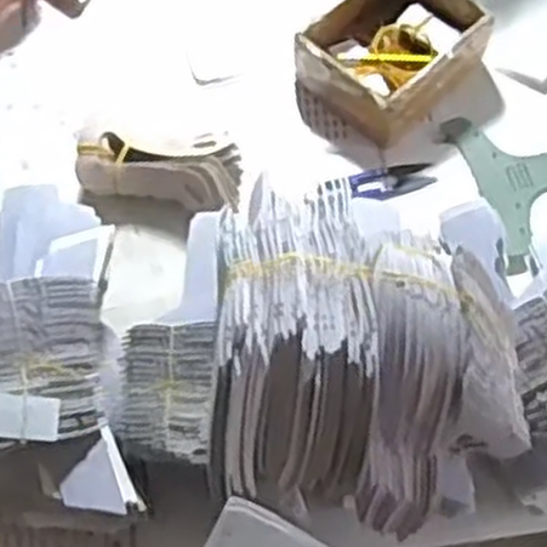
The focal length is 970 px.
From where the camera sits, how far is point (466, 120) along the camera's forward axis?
776mm

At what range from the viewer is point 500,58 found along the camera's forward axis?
31.61 inches

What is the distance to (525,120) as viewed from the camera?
2.541 feet

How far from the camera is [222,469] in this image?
1.449 feet

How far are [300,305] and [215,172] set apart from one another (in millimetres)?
297

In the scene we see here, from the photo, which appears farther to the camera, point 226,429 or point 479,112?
point 479,112

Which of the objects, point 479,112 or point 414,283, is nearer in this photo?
point 414,283

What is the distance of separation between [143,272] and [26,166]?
0.132 meters

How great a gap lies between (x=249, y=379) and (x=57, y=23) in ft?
1.666

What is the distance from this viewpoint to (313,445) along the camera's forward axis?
44.5cm

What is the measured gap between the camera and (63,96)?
806 millimetres

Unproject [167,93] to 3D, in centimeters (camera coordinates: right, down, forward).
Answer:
(-8.5, -14.7, 81.2)

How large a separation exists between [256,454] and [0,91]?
474 millimetres

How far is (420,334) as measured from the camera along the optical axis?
17.42 inches

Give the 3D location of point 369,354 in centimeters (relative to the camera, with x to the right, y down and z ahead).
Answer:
(4.4, 3.7, 43.9)

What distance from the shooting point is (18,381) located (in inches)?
20.51

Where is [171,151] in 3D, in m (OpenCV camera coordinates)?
(-0.074, -0.090, 0.730)

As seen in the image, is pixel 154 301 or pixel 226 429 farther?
pixel 154 301

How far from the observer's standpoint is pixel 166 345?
21.93 inches

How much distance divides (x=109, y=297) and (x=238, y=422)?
12.02 inches

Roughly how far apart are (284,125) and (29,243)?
0.797 ft
